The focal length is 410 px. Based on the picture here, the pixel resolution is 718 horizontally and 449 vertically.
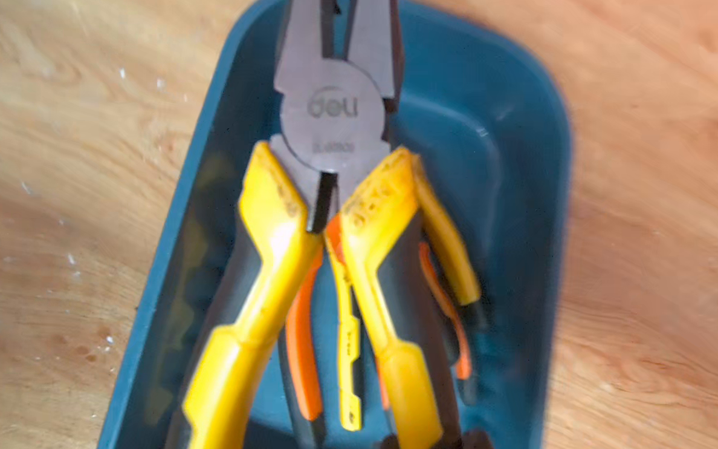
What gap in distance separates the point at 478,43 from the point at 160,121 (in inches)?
6.78

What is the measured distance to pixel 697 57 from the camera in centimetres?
27.5

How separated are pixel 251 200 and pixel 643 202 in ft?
0.880

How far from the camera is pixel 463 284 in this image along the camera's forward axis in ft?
0.703

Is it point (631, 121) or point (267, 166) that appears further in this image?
point (631, 121)

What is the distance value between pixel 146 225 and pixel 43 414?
90 millimetres

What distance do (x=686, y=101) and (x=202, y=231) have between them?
0.335m

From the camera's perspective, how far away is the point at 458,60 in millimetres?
211

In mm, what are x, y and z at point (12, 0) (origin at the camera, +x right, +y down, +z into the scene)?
(-174, -107, 247)

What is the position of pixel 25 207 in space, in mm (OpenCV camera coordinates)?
(-158, -7, 232)

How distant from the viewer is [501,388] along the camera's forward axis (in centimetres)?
20.0

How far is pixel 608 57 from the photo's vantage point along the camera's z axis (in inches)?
10.54

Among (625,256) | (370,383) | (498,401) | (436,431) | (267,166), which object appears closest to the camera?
(436,431)

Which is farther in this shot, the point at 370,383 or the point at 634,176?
the point at 634,176

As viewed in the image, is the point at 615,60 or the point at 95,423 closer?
the point at 95,423

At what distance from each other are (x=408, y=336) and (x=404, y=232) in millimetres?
20

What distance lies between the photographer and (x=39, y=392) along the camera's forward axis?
22.0 centimetres

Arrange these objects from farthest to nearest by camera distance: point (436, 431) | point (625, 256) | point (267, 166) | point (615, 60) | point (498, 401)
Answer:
point (615, 60)
point (625, 256)
point (498, 401)
point (267, 166)
point (436, 431)

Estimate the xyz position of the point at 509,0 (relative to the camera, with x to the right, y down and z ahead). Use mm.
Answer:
(106, -146, 269)

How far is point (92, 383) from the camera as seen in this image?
22.1 centimetres

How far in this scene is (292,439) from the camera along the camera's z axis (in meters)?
0.219

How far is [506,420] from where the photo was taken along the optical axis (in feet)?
0.614

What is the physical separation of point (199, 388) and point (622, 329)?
0.248m
